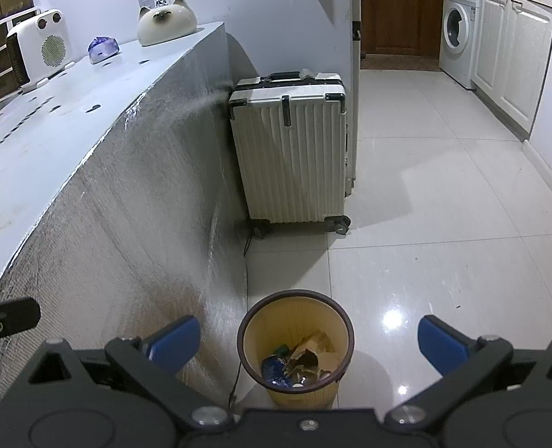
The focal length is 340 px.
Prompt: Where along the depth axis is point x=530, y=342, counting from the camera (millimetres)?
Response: ~783 millimetres.

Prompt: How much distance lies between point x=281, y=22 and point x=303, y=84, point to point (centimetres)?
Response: ~23.6 centimetres.

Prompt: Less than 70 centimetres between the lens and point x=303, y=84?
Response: No.

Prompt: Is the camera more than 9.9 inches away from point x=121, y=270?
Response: Yes.

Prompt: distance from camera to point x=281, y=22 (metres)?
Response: ~0.951 metres.

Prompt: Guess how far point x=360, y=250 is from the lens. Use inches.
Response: ~46.1 inches.

